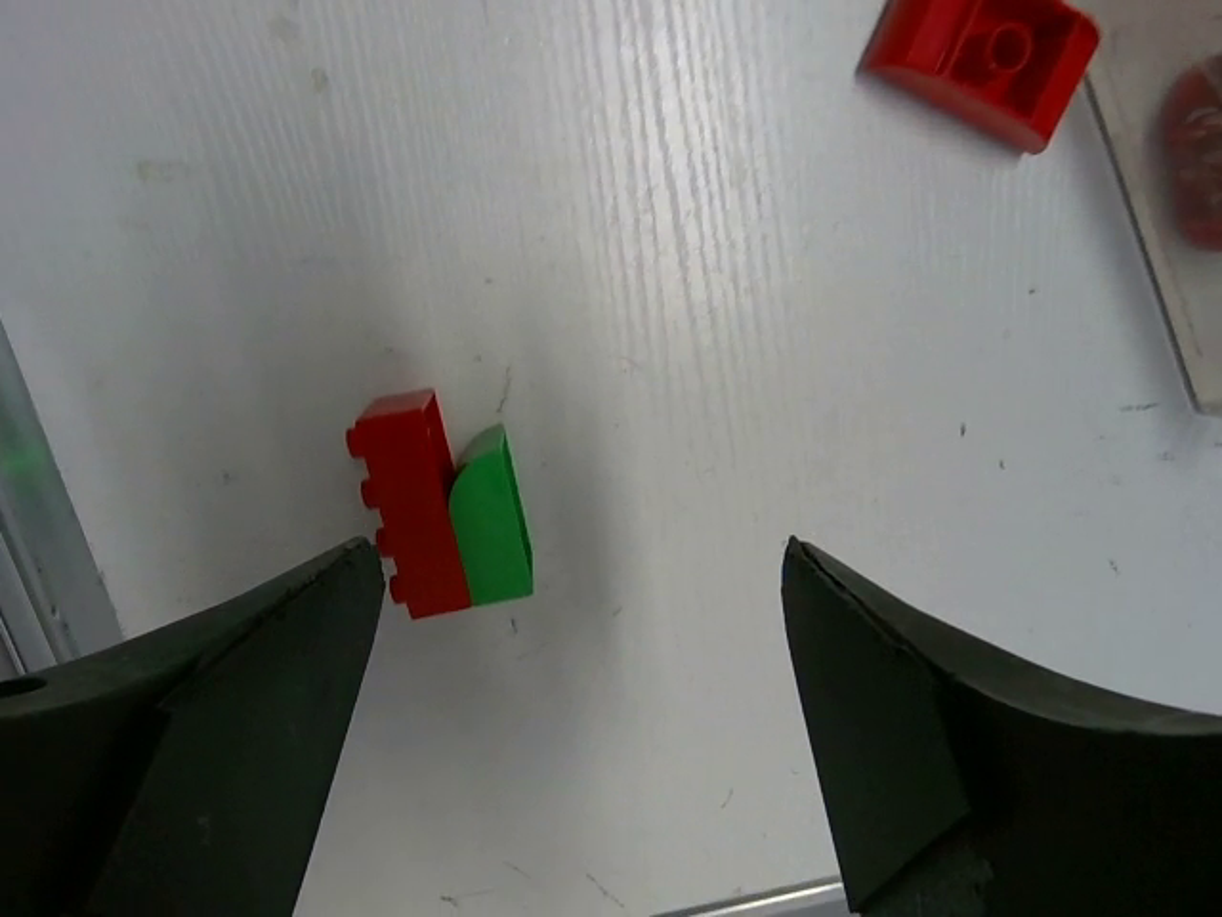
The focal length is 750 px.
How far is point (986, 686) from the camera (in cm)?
7.6
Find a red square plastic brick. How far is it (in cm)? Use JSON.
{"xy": [999, 62], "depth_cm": 21.5}
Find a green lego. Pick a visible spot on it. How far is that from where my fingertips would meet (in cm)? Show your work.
Where the fingertips would meet: pixel (579, 553), depth ≈ 14.9 cm
Green lego: pixel (485, 505), depth ≈ 22.0 cm
Ahead = object depth - fingertip depth = 22.0 - 14.9 = 7.1 cm
Right of the fingertips ≈ -3.1 cm
Down from the fingertips ≈ -0.6 cm
Distance = sqrt(ahead^2 + right^2 + down^2) = sqrt(7.1^2 + (-3.1)^2 + (-0.6)^2) = 7.8 cm
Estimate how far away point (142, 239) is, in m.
0.217
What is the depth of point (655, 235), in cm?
23.4
